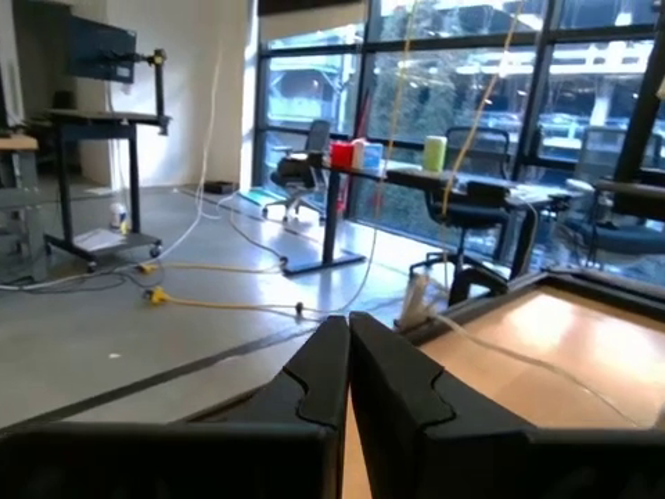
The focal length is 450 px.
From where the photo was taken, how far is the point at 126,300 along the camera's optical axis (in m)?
2.27

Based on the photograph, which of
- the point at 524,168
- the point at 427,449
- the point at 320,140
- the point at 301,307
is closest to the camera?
the point at 427,449

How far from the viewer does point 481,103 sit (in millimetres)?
3265

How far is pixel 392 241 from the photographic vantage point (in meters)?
3.78

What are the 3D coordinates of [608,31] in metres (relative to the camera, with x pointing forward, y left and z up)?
(2.820, -1.651, 1.310)

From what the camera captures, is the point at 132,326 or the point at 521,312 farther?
the point at 132,326

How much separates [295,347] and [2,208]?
1.66m

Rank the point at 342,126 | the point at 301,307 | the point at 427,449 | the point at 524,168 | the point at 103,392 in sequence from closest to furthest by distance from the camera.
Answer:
1. the point at 427,449
2. the point at 103,392
3. the point at 301,307
4. the point at 524,168
5. the point at 342,126

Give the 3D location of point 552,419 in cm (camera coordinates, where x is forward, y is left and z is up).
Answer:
(41.5, -19.6, -15.3)

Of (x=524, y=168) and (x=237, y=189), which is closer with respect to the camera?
(x=524, y=168)

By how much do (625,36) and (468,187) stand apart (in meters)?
1.58

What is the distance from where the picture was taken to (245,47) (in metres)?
4.58

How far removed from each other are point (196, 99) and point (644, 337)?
483.7 cm

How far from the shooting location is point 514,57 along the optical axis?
10.421 ft

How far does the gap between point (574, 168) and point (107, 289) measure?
115.03 inches

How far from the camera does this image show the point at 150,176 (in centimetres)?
461.9

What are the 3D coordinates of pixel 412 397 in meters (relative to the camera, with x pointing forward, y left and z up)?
(0.066, -0.011, -0.021)

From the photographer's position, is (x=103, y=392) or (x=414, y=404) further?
(x=103, y=392)

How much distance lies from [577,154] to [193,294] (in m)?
2.56

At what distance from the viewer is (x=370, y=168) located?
100.46 inches

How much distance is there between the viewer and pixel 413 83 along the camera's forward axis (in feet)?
12.05

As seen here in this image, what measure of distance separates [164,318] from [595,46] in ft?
9.87

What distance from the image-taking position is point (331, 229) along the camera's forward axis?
2.99 metres
